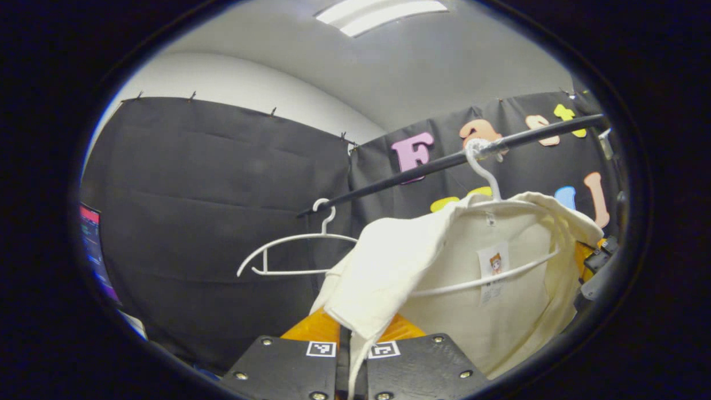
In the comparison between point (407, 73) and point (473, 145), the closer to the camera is point (473, 145).
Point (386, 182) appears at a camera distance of 0.31 meters.
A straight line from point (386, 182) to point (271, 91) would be 1.76 meters long.
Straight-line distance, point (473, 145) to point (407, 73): 2.27 meters.
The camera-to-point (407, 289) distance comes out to 0.11 meters.
